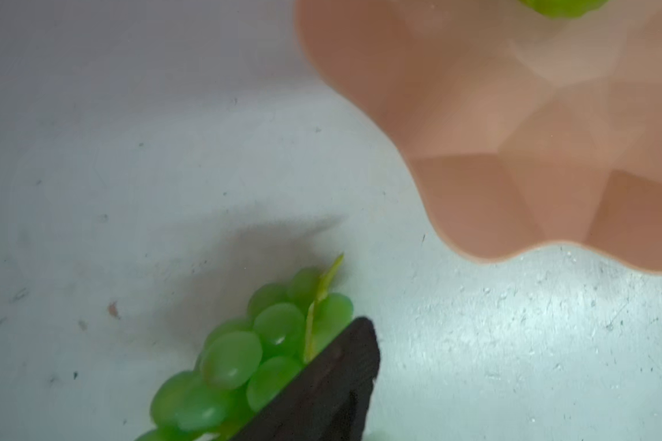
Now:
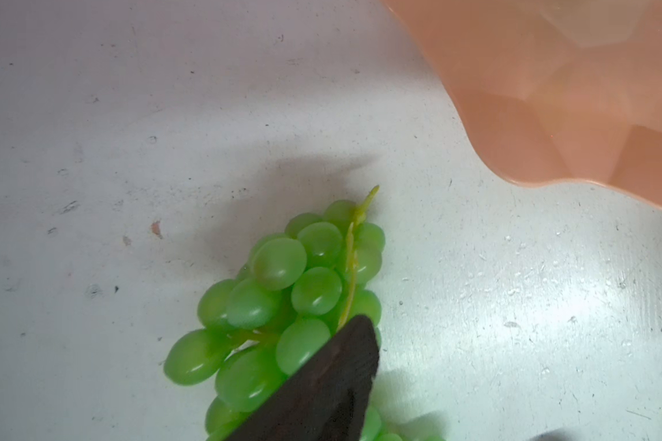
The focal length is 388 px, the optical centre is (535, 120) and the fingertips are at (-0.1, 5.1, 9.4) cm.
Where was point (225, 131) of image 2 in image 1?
[180, 203]
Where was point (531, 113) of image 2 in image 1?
[501, 167]
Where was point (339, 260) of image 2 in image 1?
[299, 345]
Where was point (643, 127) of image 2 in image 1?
[623, 172]
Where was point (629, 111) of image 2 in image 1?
[607, 154]
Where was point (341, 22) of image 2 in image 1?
[296, 77]
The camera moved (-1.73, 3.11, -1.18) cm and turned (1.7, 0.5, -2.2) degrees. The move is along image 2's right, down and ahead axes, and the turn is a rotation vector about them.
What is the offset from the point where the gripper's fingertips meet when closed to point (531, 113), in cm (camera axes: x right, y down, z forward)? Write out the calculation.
Match in image 1: (501, 167)
Lens distortion: small
With the camera's turn undone = (501, 167) rotated by (-1.7, -0.5, 2.2) degrees = (495, 177)
Shift in y = 177 − 113 = 64 px
Pixels from centre = 177 − 120 = 57 px
Depth = (focal length × move down − pixels from centre × move ahead) / shift = (388 × 3.11 − 57 × (-1.18)) / 64 = (1206.68 − (-67.26)) / 64 = 1273.94 / 64 = 19.9 cm
Right of the camera = (x − centre x) × depth / focal length = (531 − 535) × 19.9 / 388 = -0.2 cm
Down from the camera = (y − centre y) × depth / focal length = (113 − 120) × 19.9 / 388 = -0.4 cm
Offset = (right, down, depth) − fingertips = (-0.2, -0.4, 19.9) − (-0.1, 5.1, 9.4) = (-0.1, -5.5, 10.5) cm
Between the fingers? no
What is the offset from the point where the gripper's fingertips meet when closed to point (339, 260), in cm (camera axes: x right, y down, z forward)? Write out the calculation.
Match in image 1: (299, 345)
Lens distortion: small
With the camera's turn undone = (299, 345) rotated by (-1.7, -0.5, 2.2) degrees = (281, 352)
Shift in y = 352 − 260 = 92 px
Pixels from centre = 352 − 120 = 232 px
Depth = (focal length × move down − pixels from centre × move ahead) / shift = (388 × 3.11 − 232 × (-1.18)) / 92 = (1206.68 − (-273.76)) / 92 = 1480.44 / 92 = 16.1 cm
Right of the camera ≈ -8.2 cm
Down from the camera ≈ 5.4 cm
Offset = (right, down, depth) − fingertips = (-8.2, 5.4, 16.1) − (-0.1, 5.1, 9.4) = (-8.1, 0.3, 6.7) cm
Between the fingers? no
